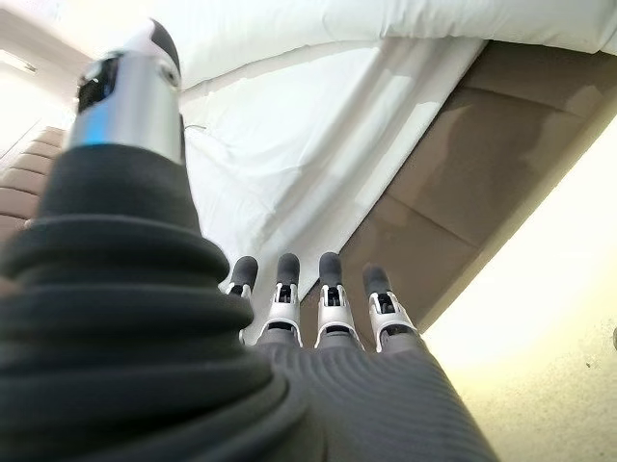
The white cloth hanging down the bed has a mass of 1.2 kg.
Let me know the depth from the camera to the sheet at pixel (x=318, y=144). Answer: Approximately 446 millimeters
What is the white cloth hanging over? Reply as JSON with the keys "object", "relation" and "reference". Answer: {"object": "white cloth", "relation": "hanging over", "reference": "brown padded side of the bed"}
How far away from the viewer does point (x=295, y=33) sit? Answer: Approximately 473 millimeters
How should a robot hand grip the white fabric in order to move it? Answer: Pinch a loose fold and pull gently.
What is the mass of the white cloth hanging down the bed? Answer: 1.2 kg
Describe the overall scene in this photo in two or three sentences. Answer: A black and silver robotic hand, with its thumb close to the camera, reaches toward a bed. White bedding lies on the bed and hangs over a brown padded side, with a pale, brightly lit floor to the right. Another brown padded surface is visible at the left edge.
